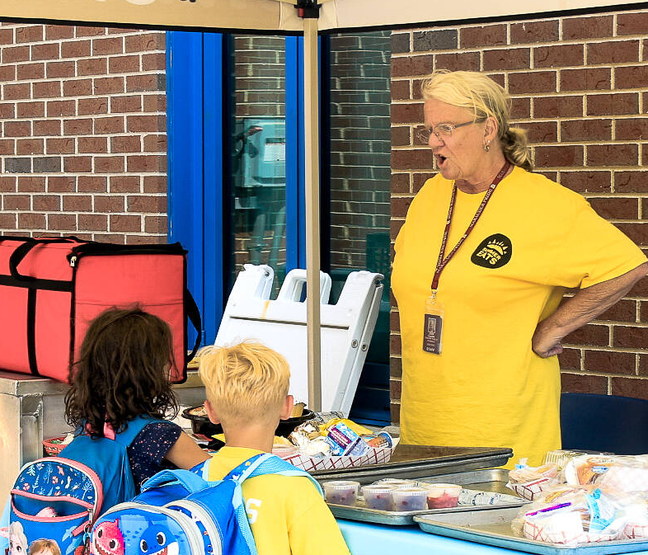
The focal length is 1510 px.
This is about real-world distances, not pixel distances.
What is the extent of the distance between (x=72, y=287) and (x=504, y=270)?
4.07ft

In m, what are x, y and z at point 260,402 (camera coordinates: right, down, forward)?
(-0.14, 0.27, 3.32)

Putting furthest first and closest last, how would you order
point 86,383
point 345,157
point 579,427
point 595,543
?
point 345,157 > point 579,427 > point 86,383 > point 595,543

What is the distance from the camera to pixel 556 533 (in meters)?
2.94

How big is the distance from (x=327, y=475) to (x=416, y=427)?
864mm

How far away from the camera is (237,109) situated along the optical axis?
277 inches

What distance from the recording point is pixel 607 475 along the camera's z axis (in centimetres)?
336

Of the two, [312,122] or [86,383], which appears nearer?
[86,383]

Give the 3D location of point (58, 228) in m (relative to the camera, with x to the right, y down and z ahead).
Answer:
(-1.33, -0.25, 7.72)

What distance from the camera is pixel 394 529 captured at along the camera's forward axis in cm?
327

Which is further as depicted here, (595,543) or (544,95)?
(544,95)

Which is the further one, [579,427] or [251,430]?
[579,427]

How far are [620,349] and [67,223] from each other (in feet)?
11.3

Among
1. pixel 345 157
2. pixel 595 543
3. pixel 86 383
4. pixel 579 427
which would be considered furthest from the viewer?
pixel 345 157

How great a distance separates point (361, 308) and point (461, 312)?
6.58 ft

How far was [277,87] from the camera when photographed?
6792 mm

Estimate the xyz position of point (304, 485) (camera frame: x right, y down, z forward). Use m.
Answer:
(-0.04, 0.44, 3.22)

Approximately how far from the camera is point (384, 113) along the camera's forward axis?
6.23 metres

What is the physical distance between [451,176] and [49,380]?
1327mm

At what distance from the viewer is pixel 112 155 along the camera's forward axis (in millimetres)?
7351

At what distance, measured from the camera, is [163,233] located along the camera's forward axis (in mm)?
7116

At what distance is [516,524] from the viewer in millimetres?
3092

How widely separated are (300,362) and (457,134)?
2351 millimetres
